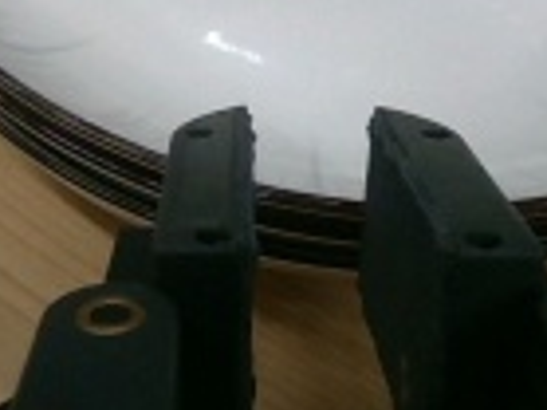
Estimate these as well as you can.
The actual distance between point <525, 1> and point <466, 289> is close to 13.1 cm.
The actual distance between point <72, 210> and point <415, 33> is close to 8.2 cm.
The actual distance between point <84, 242> and point <419, 333> is close to 8.9 cm.
From the viewpoint of this photo, point <419, 333> is 8.1 cm away.
Relative to the camera, point <415, 33> sits at a depth of 18.4 cm.
